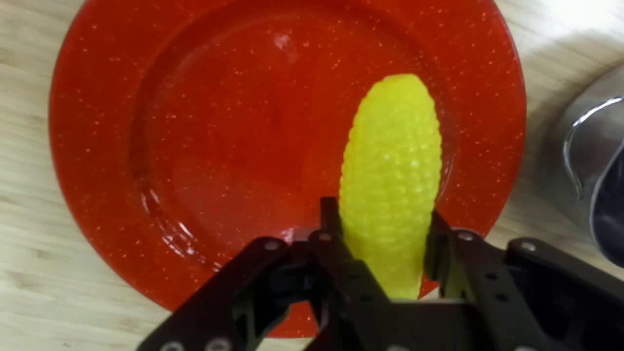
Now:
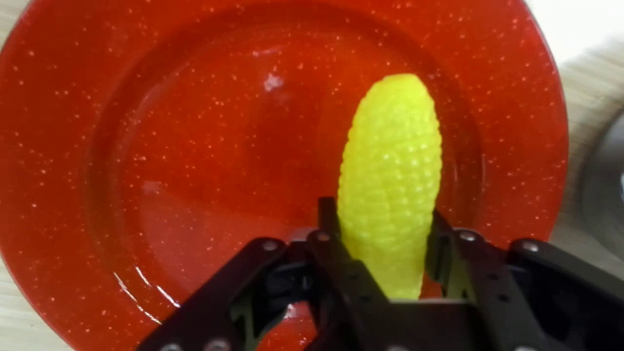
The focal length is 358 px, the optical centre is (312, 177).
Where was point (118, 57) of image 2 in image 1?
[160, 32]
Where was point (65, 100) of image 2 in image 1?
[117, 65]
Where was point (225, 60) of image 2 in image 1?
[245, 36]
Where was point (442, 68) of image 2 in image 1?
[424, 51]
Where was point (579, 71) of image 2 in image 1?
[543, 58]
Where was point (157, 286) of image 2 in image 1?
[181, 225]
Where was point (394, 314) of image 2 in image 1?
on the gripper
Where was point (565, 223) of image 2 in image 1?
[528, 189]
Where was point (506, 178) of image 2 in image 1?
[473, 146]
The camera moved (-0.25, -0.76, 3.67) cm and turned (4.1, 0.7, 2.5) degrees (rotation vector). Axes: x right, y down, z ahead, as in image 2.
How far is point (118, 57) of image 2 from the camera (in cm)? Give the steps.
Match in image 1: (160, 32)
Lens distortion: small
Without the rotation = (160, 32) rotated by (-4.1, -0.7, -2.5) degrees = (153, 67)
Parallax in x = 153 - 118 = 35 px
Pixels from centre = 153 - 312 = -159 px
Depth = (focal length * move right - pixels from centre * move ahead) / parallax = (358 * (-0.25) - (-159) * 3.67) / 35 = (-89.5 - (-583.53)) / 35 = 494.03 / 35 = 14.1 cm
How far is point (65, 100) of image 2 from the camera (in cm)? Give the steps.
Match in image 1: (117, 65)
Lens distortion: small
Without the rotation = (117, 65) rotated by (-4.1, -0.7, -2.5) degrees = (111, 100)
Parallax in x = 111 - 65 = 46 px
Pixels from centre = 111 - 312 = -201 px
Depth = (focal length * move right - pixels from centre * move ahead) / parallax = (358 * (-0.25) - (-201) * 3.67) / 46 = (-89.5 - (-737.67)) / 46 = 648.17 / 46 = 14.1 cm
